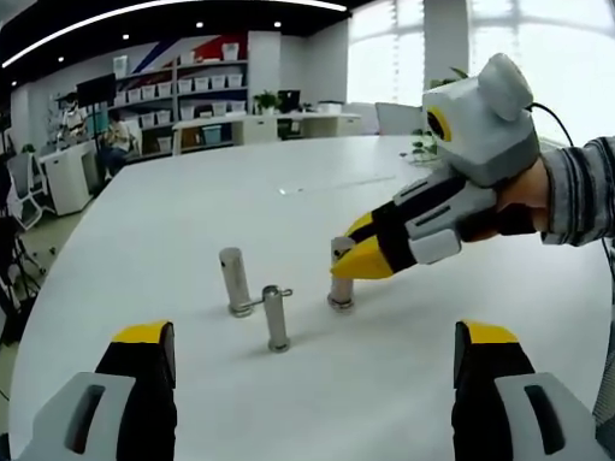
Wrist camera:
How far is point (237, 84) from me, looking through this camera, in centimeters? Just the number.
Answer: 436.5
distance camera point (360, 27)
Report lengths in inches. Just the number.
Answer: 128.2
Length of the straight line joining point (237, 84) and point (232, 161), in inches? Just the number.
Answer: 183.0
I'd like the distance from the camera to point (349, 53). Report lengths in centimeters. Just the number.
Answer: 369.7
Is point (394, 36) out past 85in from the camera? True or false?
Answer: True.
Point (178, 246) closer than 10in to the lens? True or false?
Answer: False.
